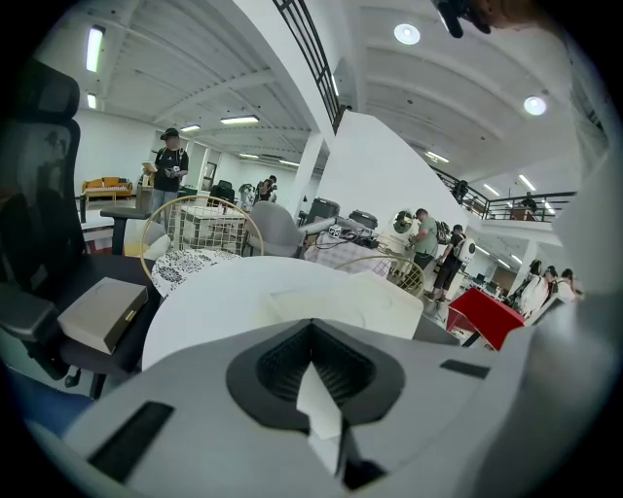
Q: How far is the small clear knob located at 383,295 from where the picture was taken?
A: This photo doesn't show any small clear knob.
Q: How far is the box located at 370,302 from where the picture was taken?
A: The camera is 8.0 inches from the box located at 370,302.
